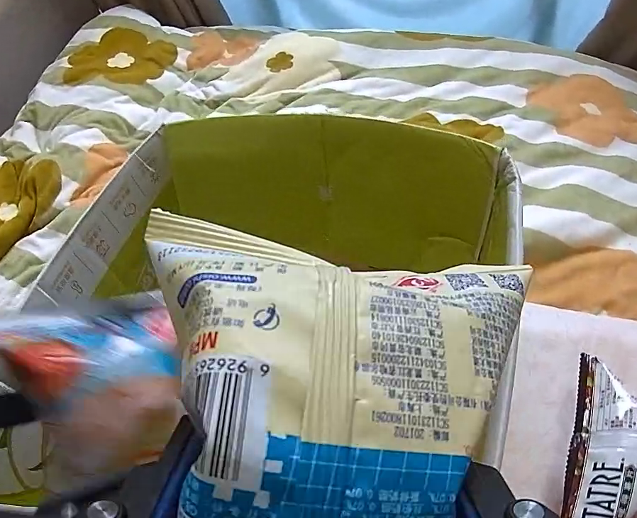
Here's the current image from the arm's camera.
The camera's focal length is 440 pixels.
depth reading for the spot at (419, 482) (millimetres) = 80
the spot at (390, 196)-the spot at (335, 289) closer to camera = spot at (335, 289)
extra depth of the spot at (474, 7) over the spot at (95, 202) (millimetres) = 881
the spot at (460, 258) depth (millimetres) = 298
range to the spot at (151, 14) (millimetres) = 1240
